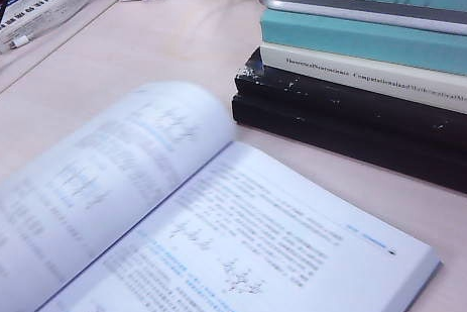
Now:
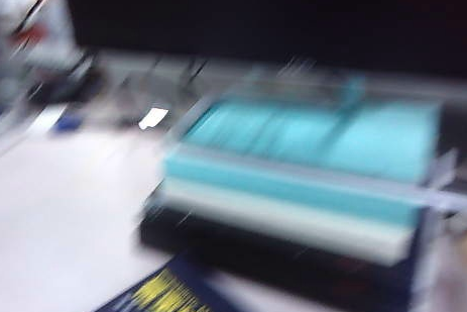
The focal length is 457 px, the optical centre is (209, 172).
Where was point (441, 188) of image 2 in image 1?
out of view
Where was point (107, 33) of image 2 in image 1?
out of view
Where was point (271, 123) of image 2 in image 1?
out of view
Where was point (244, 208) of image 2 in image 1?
[365, 74]
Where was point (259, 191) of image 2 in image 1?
[387, 50]
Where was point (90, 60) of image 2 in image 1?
out of view
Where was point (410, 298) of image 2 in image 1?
out of view
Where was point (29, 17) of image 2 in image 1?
out of view
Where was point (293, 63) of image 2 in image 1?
out of view
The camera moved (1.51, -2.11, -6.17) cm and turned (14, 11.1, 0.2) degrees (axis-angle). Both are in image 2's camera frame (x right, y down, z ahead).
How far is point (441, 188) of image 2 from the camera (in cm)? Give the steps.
Same point in image 1: out of view, so can't triangulate
Estimated depth ≈ 40.7 cm
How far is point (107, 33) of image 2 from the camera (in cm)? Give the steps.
Same point in image 1: out of view, so can't triangulate
Estimated depth ≈ 49.6 cm
